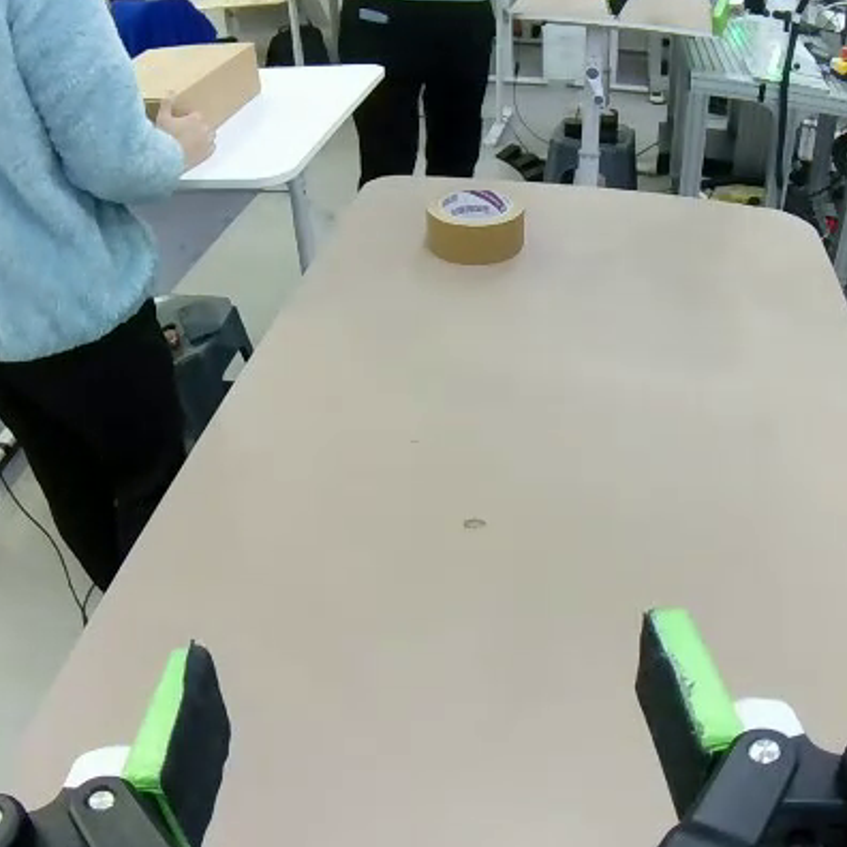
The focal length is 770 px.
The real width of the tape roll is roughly 10.5 centimetres.
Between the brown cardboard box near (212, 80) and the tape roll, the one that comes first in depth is the tape roll.
